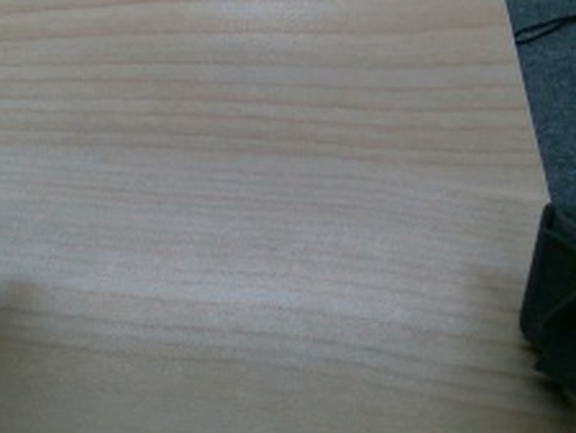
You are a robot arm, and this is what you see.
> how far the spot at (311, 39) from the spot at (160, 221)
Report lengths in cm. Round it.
5cm
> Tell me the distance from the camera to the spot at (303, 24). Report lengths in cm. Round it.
13cm
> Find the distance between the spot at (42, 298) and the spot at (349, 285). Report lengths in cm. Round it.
5cm
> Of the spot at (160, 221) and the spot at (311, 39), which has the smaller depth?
the spot at (160, 221)
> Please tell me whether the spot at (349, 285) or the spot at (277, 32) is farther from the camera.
the spot at (277, 32)
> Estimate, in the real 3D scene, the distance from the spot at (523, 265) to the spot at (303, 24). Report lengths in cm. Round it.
7cm
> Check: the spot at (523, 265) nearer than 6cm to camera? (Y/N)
N
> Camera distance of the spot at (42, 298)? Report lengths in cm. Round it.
9cm
